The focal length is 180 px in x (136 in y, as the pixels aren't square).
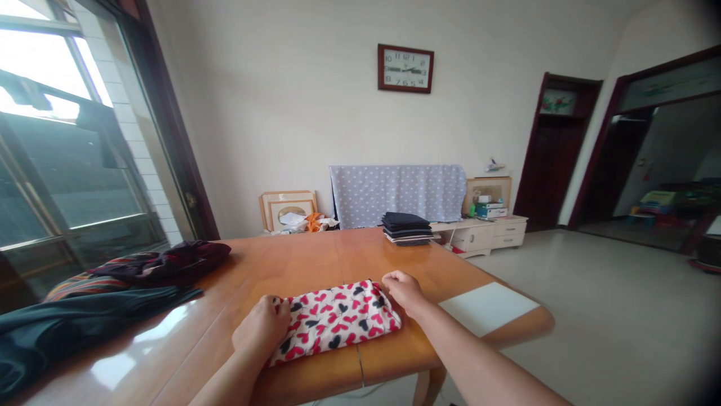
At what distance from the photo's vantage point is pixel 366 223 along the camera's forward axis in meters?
1.70

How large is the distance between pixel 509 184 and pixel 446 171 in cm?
125.9

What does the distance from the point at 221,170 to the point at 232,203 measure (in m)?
0.40

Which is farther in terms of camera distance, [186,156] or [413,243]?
[186,156]

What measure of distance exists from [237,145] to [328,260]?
170.1 cm

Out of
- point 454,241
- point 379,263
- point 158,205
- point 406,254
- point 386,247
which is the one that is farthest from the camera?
point 454,241

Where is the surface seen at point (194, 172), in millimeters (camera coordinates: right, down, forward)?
(-1228, -349, 1316)

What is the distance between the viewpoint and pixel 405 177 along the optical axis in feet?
5.39

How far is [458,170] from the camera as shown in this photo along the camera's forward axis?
1782 millimetres

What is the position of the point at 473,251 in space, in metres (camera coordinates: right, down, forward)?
(1.200, 0.611, 1.932)

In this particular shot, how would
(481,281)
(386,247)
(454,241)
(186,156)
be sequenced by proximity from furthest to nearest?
(454,241), (186,156), (386,247), (481,281)

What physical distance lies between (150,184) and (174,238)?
1.931ft

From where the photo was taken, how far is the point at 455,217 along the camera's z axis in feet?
6.31

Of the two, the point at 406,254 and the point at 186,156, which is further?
the point at 186,156

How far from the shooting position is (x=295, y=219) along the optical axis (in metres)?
1.64

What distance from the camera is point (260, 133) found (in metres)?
1.61

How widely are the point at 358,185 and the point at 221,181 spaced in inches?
50.23

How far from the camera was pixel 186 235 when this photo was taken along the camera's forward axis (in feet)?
4.78

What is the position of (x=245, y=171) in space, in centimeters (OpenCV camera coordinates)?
(-109.1, -45.3, 168.5)

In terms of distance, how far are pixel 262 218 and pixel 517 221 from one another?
106.65 inches

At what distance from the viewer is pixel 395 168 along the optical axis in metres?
1.57

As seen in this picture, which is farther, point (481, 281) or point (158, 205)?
point (158, 205)

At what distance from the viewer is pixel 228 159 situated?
164.5 centimetres
